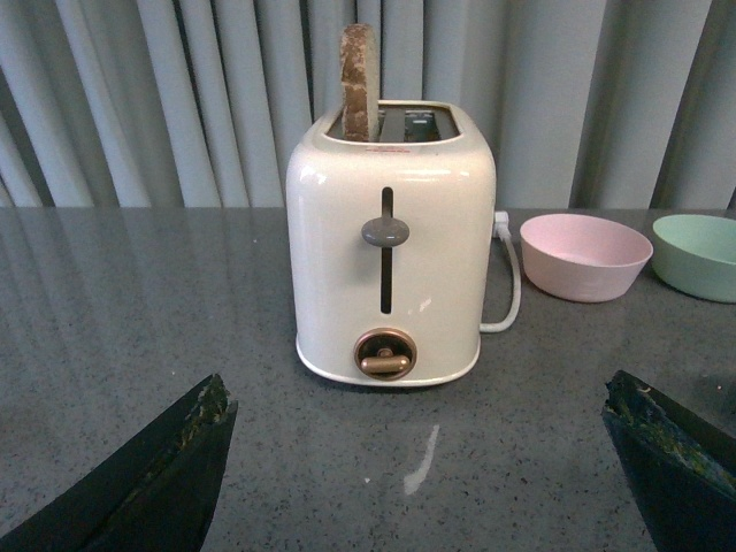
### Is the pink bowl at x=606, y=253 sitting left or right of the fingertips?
right

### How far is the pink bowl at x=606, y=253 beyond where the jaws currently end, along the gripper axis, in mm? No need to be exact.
342 mm

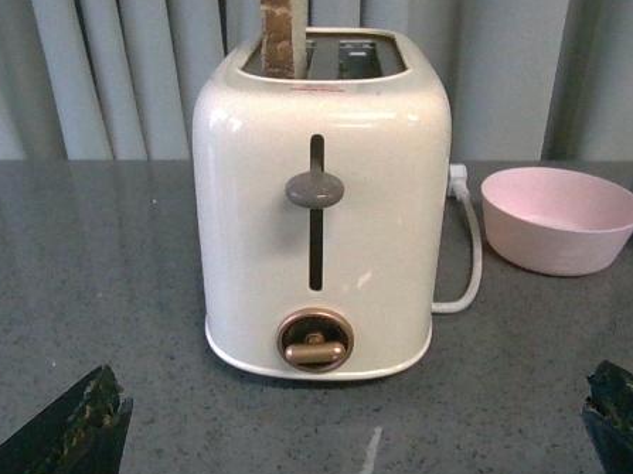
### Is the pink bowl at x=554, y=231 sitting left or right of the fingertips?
right

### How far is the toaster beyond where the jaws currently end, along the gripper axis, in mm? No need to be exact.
154 mm

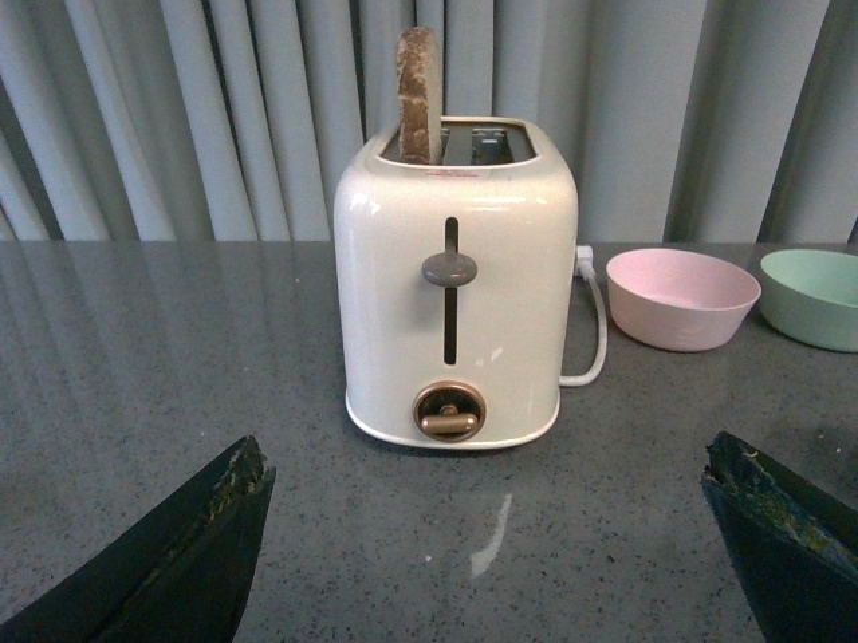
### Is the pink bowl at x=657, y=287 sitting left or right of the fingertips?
right

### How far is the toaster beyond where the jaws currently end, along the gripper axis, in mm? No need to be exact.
155 mm

